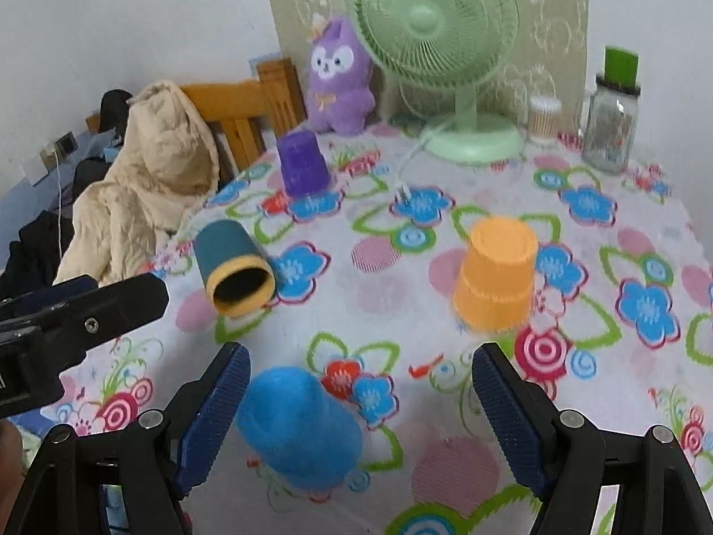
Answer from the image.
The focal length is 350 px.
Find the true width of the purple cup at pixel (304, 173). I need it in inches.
2 in
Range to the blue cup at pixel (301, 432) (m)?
0.16 m
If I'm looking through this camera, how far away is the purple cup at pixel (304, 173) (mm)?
437 mm
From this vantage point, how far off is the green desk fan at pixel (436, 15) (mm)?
316 mm
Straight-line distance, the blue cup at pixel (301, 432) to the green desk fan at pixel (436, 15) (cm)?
41 cm
